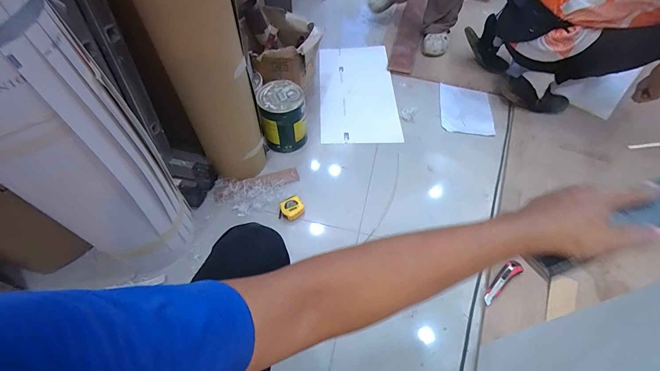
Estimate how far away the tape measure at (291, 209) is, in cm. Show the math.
Opposite edges: (292, 195), (292, 221)
Actual size: about 8.2 cm
Size in pixels = 221 - 195 = 26 px
Focal length: about 320 px
Distance = focal length * actual size / size in pixels = 320 * 8.2 / 26 = 100.9 cm
